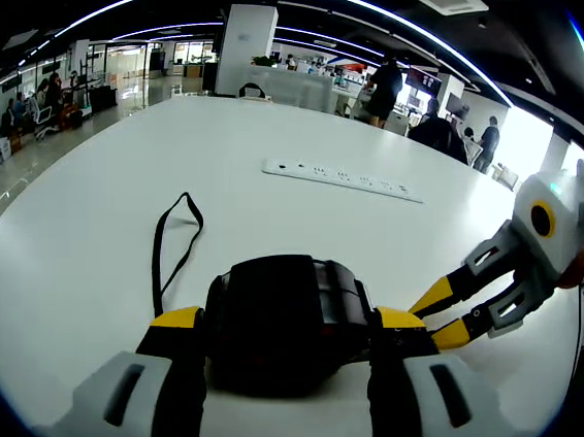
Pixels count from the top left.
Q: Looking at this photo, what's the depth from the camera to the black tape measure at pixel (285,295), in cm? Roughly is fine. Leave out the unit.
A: 8
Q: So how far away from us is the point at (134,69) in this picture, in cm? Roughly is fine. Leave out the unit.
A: 333
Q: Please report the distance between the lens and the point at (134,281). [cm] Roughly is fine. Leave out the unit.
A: 14
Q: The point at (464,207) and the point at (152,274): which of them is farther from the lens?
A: point at (464,207)
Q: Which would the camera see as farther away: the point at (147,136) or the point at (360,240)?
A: point at (147,136)
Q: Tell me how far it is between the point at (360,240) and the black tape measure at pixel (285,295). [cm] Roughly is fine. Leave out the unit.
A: 18
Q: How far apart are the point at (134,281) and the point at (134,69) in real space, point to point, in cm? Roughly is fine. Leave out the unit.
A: 620
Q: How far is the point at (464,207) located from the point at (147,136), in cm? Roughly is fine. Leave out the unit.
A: 73
